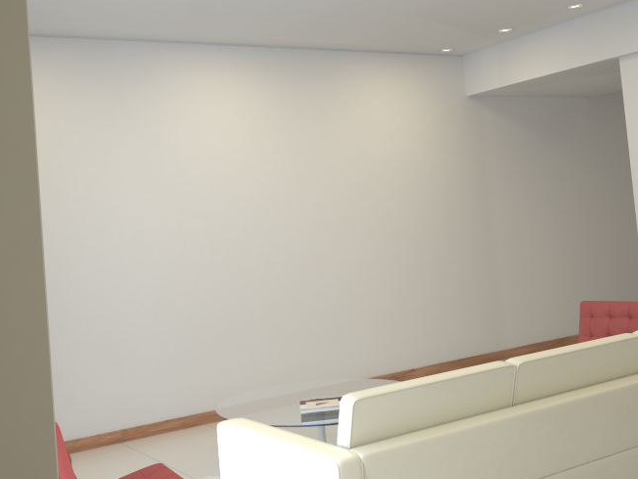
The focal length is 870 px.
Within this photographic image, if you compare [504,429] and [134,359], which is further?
[134,359]

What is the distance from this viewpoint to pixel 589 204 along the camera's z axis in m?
9.82

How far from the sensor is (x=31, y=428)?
0.96 meters

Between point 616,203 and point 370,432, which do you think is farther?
point 616,203

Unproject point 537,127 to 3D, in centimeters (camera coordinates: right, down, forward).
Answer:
(242, -123, 944)

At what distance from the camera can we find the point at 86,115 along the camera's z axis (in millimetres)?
6888

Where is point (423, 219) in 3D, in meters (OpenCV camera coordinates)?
(1.03, -0.19, 8.57)

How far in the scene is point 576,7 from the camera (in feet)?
23.3

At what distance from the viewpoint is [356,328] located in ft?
26.6

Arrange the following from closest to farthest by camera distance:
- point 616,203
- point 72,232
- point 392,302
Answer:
point 72,232 < point 392,302 < point 616,203

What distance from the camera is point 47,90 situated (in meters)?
6.74

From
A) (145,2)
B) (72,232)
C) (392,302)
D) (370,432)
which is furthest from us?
(392,302)

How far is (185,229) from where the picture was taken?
23.9 ft

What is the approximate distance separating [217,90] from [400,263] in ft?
8.00

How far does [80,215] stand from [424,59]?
380cm

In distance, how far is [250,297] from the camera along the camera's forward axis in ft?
24.9

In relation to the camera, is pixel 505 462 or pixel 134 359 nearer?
pixel 505 462

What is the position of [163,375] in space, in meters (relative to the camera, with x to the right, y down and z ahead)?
(-1.24, 1.09, 7.16)

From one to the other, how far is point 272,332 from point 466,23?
319 cm

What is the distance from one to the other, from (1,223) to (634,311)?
565cm

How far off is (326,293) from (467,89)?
8.85 feet

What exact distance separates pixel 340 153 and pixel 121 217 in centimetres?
217

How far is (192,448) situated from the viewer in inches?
257
